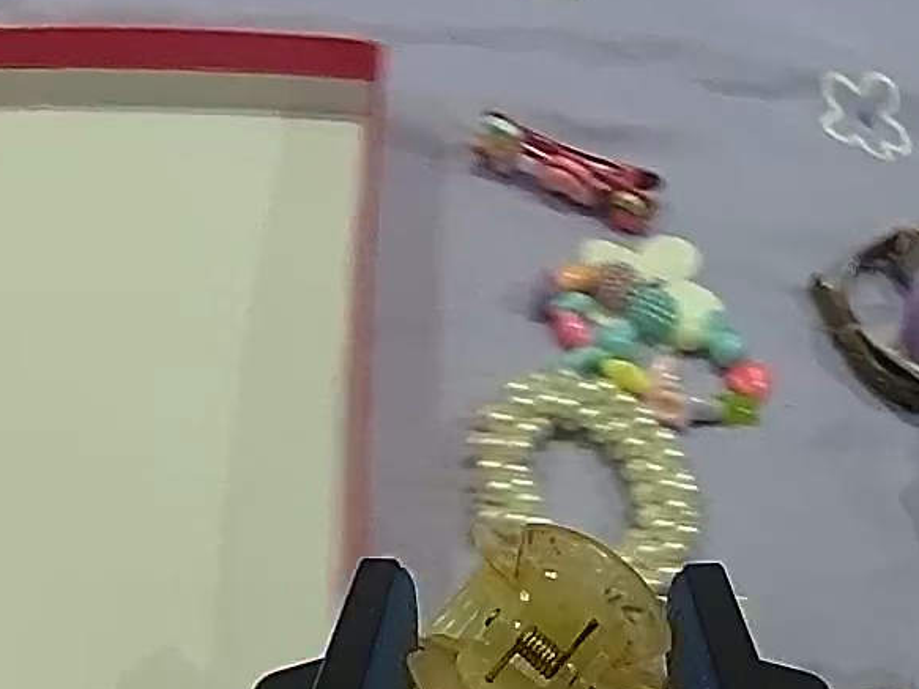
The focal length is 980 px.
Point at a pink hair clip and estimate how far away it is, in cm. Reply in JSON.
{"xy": [568, 167], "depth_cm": 29.0}
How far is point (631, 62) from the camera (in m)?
0.342
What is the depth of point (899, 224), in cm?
33.2
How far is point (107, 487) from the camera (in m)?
0.204
